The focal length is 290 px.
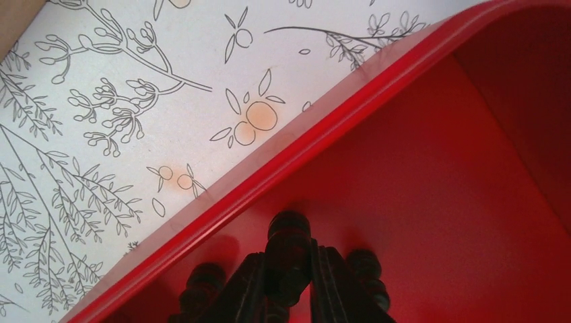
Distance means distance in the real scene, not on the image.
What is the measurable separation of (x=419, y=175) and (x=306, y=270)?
0.063m

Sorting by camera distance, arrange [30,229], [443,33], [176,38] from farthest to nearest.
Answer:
[30,229] → [176,38] → [443,33]

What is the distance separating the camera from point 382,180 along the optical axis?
0.119 m

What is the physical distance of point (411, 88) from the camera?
10.9 centimetres

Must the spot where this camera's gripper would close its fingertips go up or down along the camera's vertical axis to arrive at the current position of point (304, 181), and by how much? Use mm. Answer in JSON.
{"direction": "up", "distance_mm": 27}

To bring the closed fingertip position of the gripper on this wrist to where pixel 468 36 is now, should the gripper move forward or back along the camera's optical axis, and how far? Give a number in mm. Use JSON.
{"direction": "back", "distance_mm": 42}

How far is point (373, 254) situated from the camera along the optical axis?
5.02 inches

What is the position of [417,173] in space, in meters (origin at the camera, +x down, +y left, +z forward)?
(0.004, -0.053, 0.118)

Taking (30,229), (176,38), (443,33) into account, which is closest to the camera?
(443,33)

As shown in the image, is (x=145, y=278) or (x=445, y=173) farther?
(x=445, y=173)

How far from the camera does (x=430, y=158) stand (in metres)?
0.116

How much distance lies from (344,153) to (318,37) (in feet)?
0.150

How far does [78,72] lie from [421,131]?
0.137 meters

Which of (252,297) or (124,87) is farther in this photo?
(124,87)

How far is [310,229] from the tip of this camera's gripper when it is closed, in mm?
25

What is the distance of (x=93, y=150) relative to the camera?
0.121 m

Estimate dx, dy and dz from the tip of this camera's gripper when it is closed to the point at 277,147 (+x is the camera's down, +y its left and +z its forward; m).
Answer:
(-0.040, 0.005, 0.016)

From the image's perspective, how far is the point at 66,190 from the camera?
0.412 ft

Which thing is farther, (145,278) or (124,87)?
(124,87)

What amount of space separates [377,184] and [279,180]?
0.070 m

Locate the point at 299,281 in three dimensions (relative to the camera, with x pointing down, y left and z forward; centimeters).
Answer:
(3.6, -0.4, 8.7)

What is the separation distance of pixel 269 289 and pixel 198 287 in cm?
4.6

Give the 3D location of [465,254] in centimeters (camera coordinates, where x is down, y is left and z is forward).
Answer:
(4.0, -7.9, 12.7)

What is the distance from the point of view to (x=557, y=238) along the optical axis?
0.408ft

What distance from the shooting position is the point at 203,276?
125 mm

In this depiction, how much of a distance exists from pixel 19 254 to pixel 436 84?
19.7 cm

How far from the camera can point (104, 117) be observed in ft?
0.385
